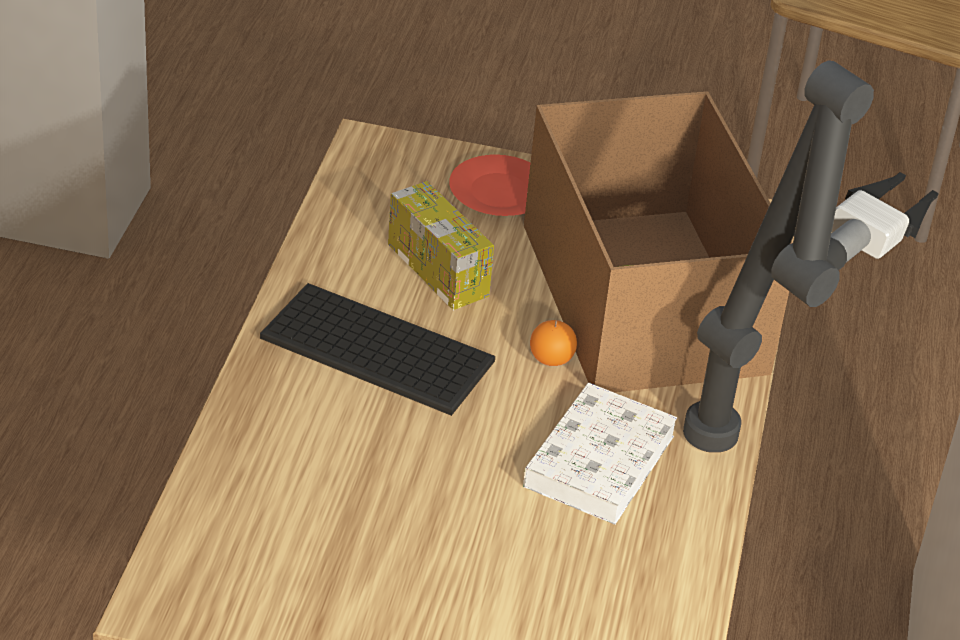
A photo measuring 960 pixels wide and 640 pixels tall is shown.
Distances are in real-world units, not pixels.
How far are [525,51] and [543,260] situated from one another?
6.167 feet

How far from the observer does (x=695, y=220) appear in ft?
10.566

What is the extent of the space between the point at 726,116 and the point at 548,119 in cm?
176.0

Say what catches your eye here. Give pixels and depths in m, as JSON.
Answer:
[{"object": "plate", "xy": [492, 184], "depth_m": 3.275}, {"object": "keyboard", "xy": [378, 348], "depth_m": 2.945}]

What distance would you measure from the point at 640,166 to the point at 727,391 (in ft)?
1.646

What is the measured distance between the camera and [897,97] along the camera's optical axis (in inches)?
192.25

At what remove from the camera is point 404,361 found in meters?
2.929

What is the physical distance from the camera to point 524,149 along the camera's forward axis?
4622mm

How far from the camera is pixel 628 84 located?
190.73 inches

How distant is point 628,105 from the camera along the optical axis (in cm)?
310.0

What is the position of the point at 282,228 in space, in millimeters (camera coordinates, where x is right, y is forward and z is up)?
(-402, 4351, 186)

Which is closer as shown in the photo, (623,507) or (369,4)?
(623,507)

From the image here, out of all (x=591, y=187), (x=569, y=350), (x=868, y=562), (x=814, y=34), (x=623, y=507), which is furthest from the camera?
(x=814, y=34)

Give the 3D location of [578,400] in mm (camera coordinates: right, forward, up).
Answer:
(132, 2866, -108)

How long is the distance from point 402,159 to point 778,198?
82.0cm

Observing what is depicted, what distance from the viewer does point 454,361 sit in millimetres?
2937

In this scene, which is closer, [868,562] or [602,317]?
[602,317]

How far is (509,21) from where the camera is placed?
16.442 feet
